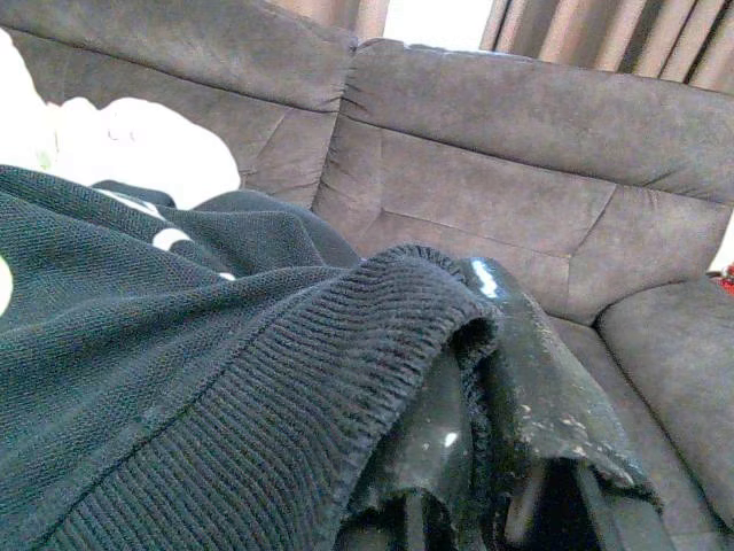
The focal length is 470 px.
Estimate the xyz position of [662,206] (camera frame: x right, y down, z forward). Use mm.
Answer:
(608, -129, 952)

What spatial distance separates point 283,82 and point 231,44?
13.7cm

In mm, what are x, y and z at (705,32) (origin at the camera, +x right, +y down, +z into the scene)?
(784, -546, 1074)

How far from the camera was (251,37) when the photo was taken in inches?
39.21

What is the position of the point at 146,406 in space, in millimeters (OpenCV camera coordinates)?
(-38, 24, 80)

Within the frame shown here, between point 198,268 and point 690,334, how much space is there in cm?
93.9

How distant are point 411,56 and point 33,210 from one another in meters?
1.007

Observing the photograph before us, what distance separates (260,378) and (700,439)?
32.13 inches

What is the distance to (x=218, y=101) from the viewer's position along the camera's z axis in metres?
1.004

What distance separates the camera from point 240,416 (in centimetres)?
6.8

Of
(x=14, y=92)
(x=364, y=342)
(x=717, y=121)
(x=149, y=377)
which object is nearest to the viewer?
(x=364, y=342)

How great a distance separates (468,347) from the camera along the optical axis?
6.6cm

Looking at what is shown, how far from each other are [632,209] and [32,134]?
1.140 meters

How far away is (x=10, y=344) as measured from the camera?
8.9cm

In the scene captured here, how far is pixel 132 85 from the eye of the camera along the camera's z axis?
1.004 metres

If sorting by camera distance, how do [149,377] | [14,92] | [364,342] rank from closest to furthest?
1. [364,342]
2. [149,377]
3. [14,92]

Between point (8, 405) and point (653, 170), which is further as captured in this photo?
point (653, 170)

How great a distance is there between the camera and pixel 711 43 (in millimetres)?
1092

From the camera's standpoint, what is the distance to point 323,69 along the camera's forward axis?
1007mm

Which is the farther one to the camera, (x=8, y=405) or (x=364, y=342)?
(x=8, y=405)

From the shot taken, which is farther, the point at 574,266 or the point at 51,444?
the point at 574,266

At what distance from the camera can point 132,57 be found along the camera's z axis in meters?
1.012

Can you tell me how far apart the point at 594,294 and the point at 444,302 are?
3.331ft
